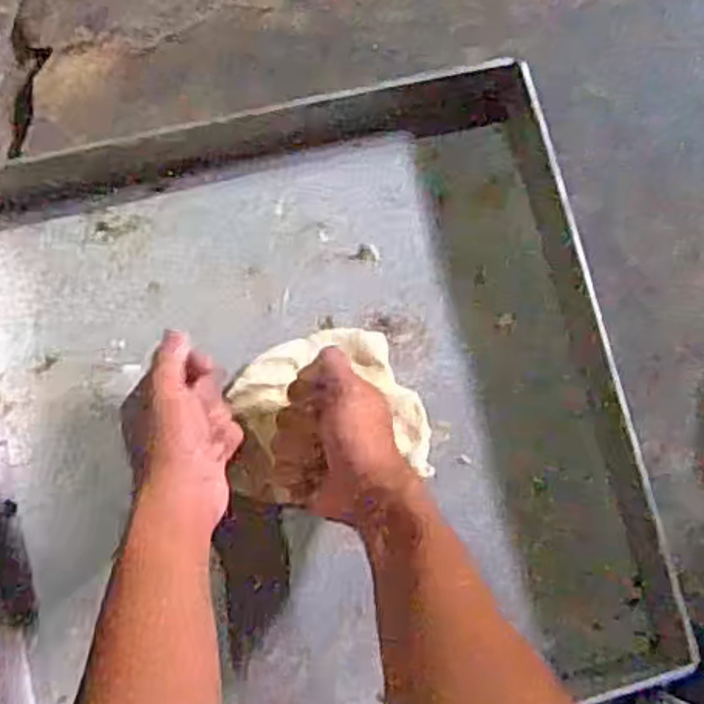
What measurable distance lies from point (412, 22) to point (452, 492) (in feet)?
1.223

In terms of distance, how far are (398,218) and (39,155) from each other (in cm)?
27.9

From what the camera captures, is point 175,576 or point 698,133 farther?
point 698,133

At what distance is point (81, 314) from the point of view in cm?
66.4

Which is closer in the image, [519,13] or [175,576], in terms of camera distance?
[175,576]

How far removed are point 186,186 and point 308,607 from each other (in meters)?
0.328

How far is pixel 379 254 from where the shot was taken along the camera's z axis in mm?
680

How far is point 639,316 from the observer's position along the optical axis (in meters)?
0.684

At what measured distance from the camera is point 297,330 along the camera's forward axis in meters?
0.675

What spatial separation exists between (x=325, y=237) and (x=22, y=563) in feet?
1.053

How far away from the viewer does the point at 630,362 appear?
2.234 ft

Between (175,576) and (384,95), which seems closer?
(175,576)

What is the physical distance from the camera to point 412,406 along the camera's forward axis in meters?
0.666

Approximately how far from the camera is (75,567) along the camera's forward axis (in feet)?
2.087

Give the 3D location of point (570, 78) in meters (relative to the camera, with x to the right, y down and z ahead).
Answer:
(0.177, -0.222, 0.699)

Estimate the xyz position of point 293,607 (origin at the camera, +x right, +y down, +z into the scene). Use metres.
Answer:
(-0.042, 0.184, 0.653)

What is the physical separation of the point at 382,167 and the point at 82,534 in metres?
0.349

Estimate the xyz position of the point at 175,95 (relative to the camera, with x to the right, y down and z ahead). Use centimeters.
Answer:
(-13.8, -20.1, 68.0)

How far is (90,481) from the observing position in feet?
2.124

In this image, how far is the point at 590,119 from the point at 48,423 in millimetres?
478

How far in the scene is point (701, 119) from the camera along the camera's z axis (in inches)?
27.59
